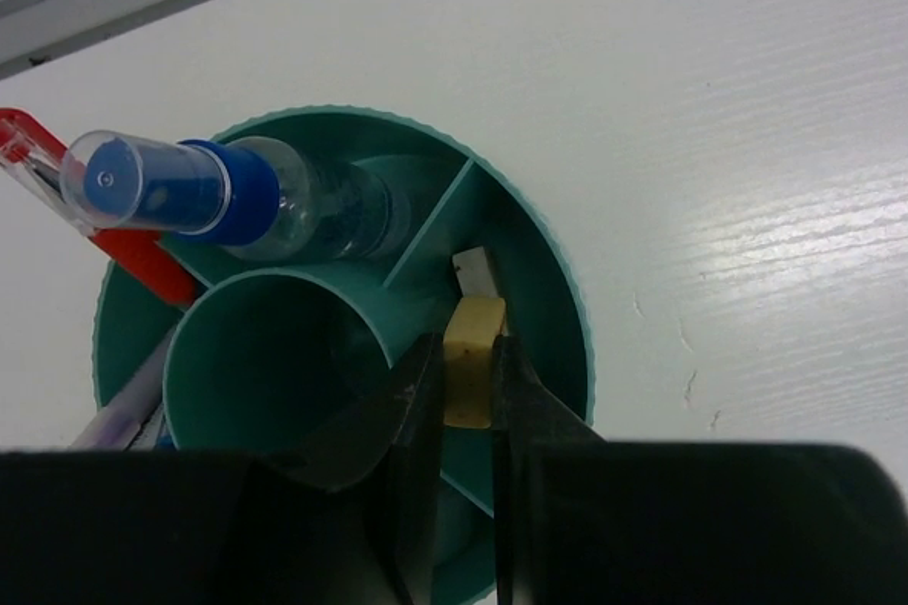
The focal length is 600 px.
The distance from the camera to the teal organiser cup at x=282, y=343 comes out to 19.9 cm.
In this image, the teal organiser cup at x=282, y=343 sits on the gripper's left.
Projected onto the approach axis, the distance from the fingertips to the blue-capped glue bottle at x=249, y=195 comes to 1.8 cm.
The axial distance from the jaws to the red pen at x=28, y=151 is 2.7 cm.
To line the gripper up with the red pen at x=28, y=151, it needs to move 10.0 cm to the left.
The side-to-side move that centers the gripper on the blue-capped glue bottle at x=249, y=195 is 4.8 cm to the left.
